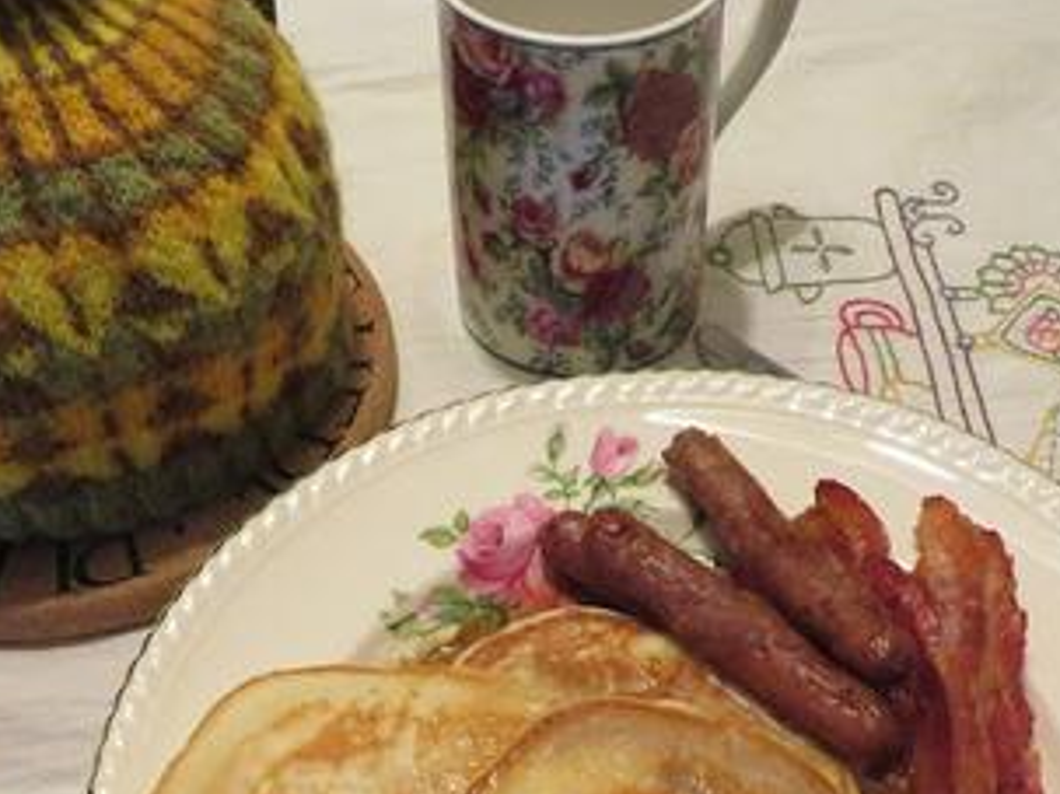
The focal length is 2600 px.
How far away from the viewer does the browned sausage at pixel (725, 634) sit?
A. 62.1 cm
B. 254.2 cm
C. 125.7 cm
A.
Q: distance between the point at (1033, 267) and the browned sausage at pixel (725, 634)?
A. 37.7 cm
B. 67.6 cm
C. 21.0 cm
C.
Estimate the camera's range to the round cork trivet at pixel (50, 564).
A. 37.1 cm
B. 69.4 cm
B.
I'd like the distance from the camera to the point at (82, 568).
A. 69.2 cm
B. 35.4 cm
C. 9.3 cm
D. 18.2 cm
A.
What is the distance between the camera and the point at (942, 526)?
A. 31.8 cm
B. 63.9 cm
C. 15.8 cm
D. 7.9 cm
B.
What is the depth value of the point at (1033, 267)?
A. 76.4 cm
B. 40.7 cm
A.
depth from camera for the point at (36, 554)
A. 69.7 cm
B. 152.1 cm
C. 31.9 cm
A.
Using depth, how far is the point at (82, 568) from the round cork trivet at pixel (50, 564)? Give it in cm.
0.9 cm.
